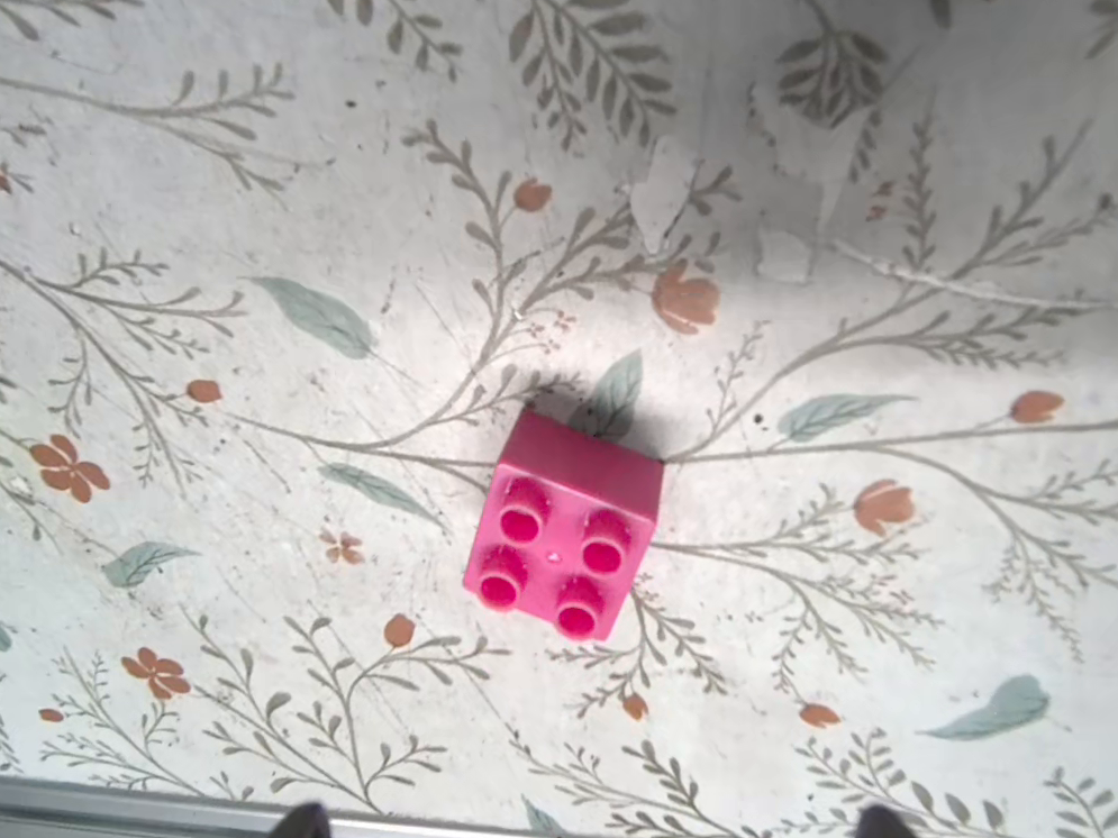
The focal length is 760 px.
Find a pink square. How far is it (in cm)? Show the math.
Position in the image: (575, 491)
Opposite edges: (528, 612), (600, 440)
Size in pixels = √((600 - 528)² + (612 - 440)²) = 186 px
True size ≈ 3.6 cm
Distance = focal length × true size / size in pixels = 760 × 3.6 / 186 = 14.7 cm
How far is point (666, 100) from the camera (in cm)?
12.4
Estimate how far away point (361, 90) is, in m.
0.131
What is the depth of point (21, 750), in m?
0.240
